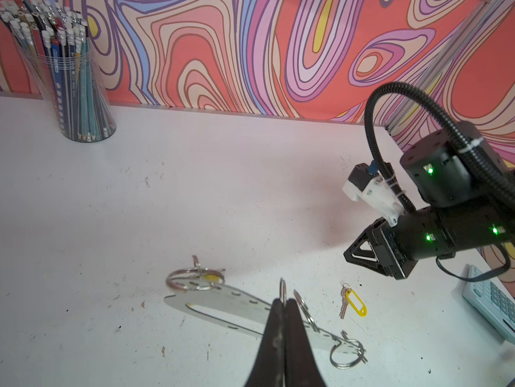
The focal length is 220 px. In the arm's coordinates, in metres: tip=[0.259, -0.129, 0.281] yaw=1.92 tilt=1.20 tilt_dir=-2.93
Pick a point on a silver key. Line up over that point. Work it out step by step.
Silver key: pixel (344, 291)
Spot straight below the gripper: (213, 366)
Offset right in the image: about 0.220 m
Offset up in the image: about 0.109 m
Image right, in the arm's axes = (cos(yaw), sin(yaw)) = (cos(1.92), sin(1.92)) = (-0.342, 0.940)
Image up, in the arm's axes = (-sin(yaw), cos(yaw)) = (-0.940, -0.342)
Move = offset right * image right + offset up * image up = 0.220 * (-0.342, 0.940) + 0.109 * (-0.940, -0.342) = (-0.178, 0.170) m
Target = tip + move = (0.259, -0.129) + (-0.178, 0.170) = (0.081, 0.041) m
Distance to move = sqrt((-0.178)^2 + 0.170^2) = 0.246 m
Already lined up (within 0.02 m)? 0.246 >= 0.02, so no
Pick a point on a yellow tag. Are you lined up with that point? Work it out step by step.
Yellow tag: pixel (361, 312)
Spot straight below the gripper: (213, 366)
Offset right in the image: about 0.250 m
Offset up in the image: about 0.077 m
Image right, in the arm's axes = (cos(yaw), sin(yaw)) = (cos(1.92), sin(1.92)) = (-0.342, 0.940)
Image up, in the arm's axes = (-sin(yaw), cos(yaw)) = (-0.940, -0.342)
Move = offset right * image right + offset up * image up = 0.250 * (-0.342, 0.940) + 0.077 * (-0.940, -0.342) = (-0.158, 0.209) m
Target = tip + move = (0.259, -0.129) + (-0.158, 0.209) = (0.101, 0.080) m
Distance to move = sqrt((-0.158)^2 + 0.209^2) = 0.262 m
Lined up (within 0.02 m)? 0.262 >= 0.02, so no
